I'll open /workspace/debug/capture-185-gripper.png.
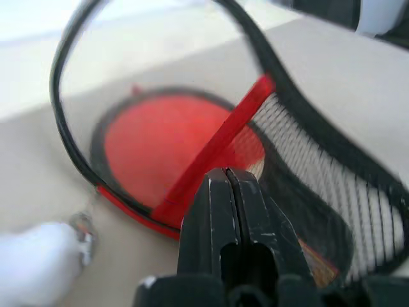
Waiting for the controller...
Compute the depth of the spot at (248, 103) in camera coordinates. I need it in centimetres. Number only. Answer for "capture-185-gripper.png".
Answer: 12
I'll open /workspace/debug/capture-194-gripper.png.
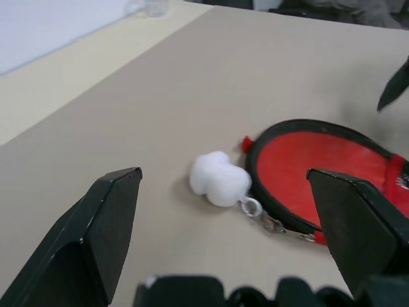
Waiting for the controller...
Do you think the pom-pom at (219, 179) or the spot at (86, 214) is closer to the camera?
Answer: spot at (86, 214)
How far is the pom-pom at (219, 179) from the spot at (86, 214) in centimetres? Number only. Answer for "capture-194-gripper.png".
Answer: 19
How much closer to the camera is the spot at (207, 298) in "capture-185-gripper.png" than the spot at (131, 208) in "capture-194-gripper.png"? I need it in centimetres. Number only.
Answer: 4
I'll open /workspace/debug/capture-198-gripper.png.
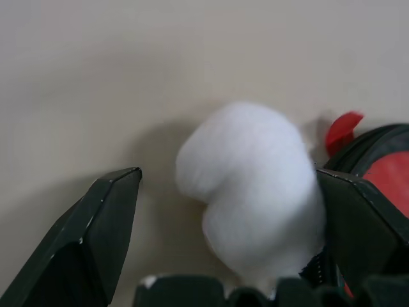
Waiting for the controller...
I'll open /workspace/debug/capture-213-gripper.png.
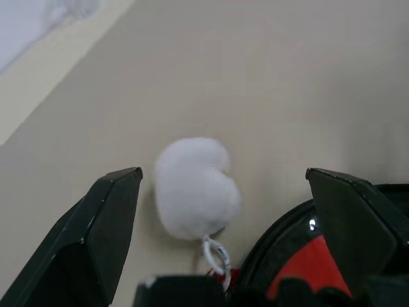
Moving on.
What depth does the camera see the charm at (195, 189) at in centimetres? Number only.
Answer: 16
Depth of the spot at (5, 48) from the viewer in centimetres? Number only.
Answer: 46
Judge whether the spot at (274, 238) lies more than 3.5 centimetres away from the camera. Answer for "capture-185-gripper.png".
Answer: Yep.
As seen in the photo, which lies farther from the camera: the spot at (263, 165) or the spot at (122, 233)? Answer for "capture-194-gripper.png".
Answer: spot at (263, 165)
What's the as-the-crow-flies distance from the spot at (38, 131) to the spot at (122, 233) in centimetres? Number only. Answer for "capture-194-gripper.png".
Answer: 36
